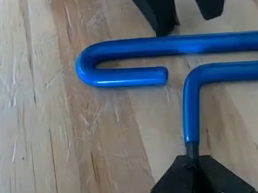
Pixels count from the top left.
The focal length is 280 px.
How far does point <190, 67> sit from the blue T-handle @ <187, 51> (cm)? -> 0.7 centimetres
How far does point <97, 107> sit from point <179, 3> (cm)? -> 6.2 centimetres
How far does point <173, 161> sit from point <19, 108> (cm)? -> 6.3 centimetres
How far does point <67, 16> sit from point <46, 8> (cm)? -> 1.3 centimetres
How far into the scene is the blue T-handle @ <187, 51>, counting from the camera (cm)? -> 11.4 centimetres
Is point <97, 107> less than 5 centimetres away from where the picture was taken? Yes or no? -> no
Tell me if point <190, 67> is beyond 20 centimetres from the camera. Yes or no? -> no
